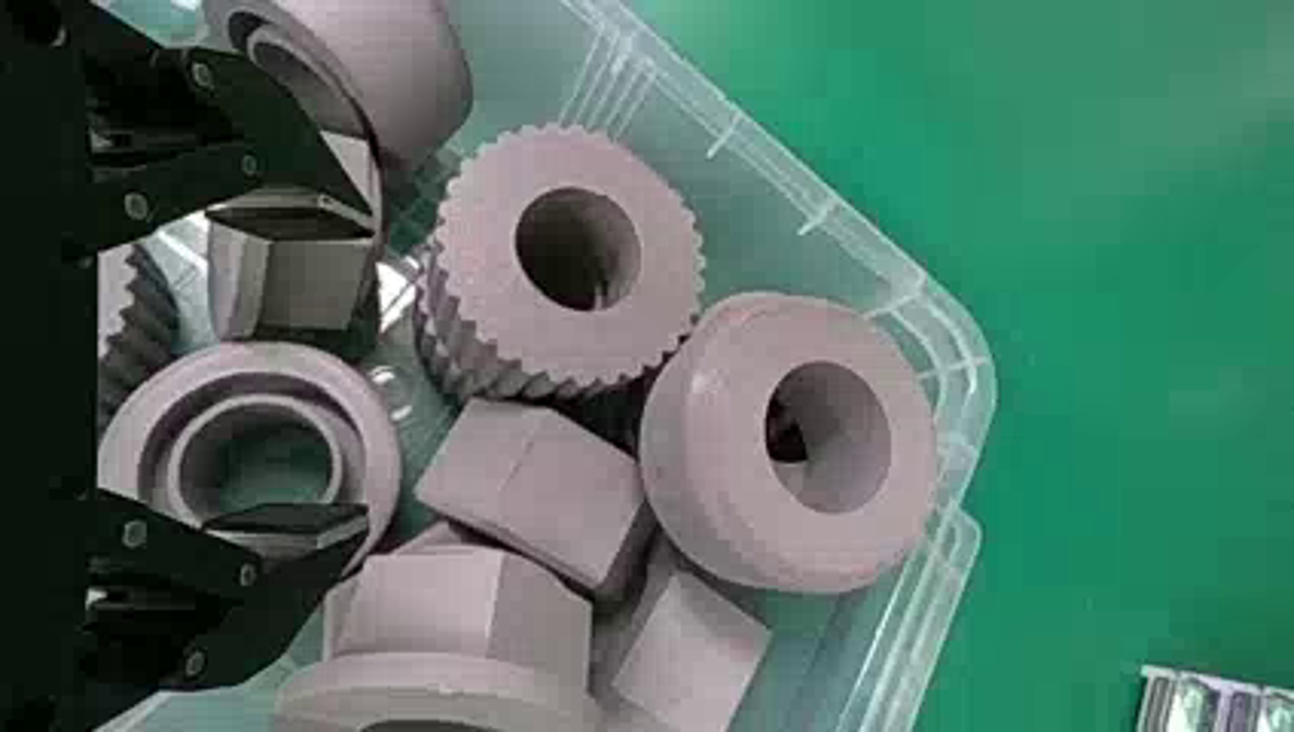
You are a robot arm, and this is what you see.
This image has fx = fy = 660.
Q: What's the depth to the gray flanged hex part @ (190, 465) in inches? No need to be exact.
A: about 9 inches
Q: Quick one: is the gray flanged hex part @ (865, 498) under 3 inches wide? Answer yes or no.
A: no
